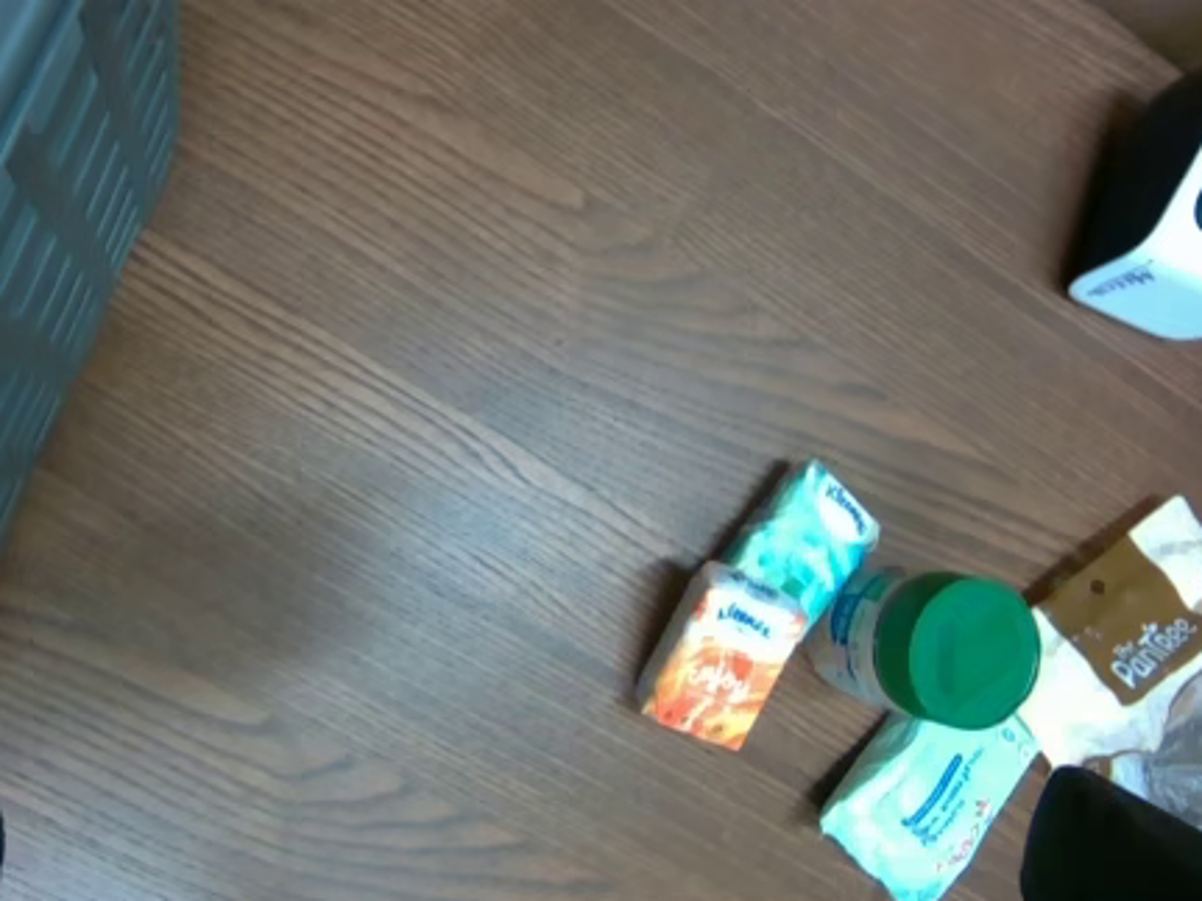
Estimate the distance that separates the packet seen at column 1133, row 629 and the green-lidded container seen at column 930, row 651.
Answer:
17.9 cm.
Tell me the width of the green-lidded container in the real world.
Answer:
6.2 cm.
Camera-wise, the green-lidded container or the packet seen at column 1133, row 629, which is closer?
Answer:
The green-lidded container.
